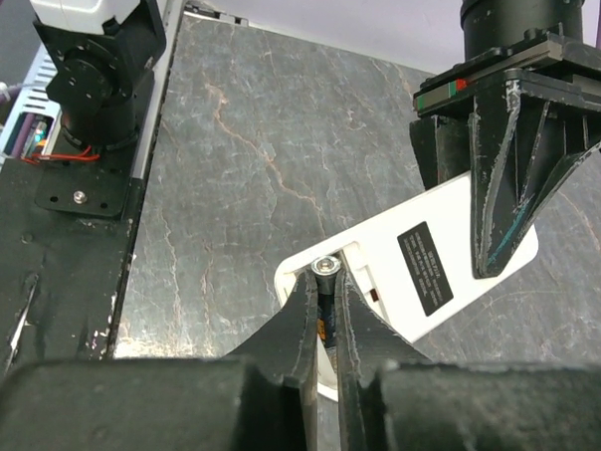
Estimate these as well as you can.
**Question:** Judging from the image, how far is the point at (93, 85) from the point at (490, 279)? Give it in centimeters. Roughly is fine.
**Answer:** Looks like 31cm.

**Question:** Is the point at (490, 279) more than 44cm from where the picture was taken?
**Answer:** no

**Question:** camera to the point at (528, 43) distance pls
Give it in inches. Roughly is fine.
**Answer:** 7in or so.

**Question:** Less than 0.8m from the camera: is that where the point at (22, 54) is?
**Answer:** yes

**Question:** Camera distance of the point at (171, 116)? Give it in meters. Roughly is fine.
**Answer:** Roughly 0.49m from the viewpoint.

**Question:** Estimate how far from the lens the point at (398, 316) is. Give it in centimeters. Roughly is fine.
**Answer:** Close to 17cm.

